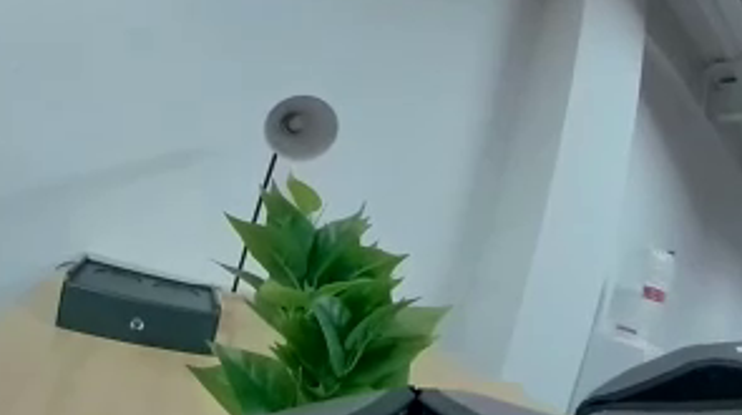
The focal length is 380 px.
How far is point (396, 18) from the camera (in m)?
1.18
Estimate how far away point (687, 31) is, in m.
2.21
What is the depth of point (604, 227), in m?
1.47
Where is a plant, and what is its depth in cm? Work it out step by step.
Location: (348, 340)
Endpoints: (214, 393), (377, 247)
Size in the image = sqrt((377 - 214)^2 + (393 - 247)^2) = 219 px
Actual size: about 16.9 cm
Distance = focal length * actual size / size in the image = 380 * 16.9 / 219 = 29.3 cm
